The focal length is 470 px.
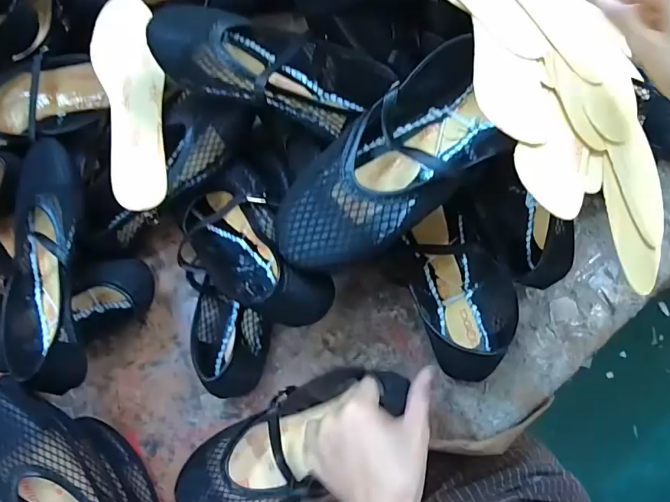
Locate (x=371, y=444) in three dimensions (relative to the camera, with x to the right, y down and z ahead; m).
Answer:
(0.022, 0.129, 0.296)

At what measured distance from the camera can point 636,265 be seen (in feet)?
0.871

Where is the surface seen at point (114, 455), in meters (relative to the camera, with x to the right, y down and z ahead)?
(-0.222, 0.188, 0.390)

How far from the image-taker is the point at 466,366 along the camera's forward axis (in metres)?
0.373

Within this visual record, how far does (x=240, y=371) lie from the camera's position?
0.402 metres

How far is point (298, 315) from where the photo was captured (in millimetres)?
361

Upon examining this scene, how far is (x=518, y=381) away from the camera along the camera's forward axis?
0.395m

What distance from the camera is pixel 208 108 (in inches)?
16.78

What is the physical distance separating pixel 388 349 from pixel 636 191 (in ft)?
0.833

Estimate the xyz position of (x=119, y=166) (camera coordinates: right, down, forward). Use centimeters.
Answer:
(-19.8, -7.8, 39.3)

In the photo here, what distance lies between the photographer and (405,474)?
0.947ft

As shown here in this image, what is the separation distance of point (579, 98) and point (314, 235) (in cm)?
21.6

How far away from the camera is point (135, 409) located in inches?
17.07

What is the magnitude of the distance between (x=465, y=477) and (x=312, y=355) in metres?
0.203

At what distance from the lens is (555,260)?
360 millimetres
